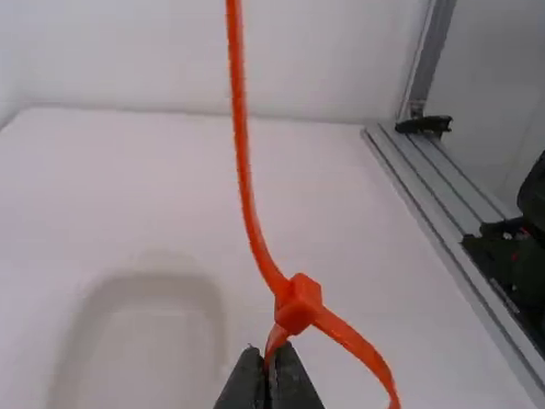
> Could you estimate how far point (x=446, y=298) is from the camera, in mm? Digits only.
490
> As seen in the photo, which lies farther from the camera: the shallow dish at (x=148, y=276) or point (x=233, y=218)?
point (x=233, y=218)
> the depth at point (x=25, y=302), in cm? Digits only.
42.3
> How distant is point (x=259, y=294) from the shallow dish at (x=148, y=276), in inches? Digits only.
4.7
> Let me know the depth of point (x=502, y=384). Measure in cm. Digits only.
39.8
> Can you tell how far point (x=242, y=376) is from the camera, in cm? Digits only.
7.6
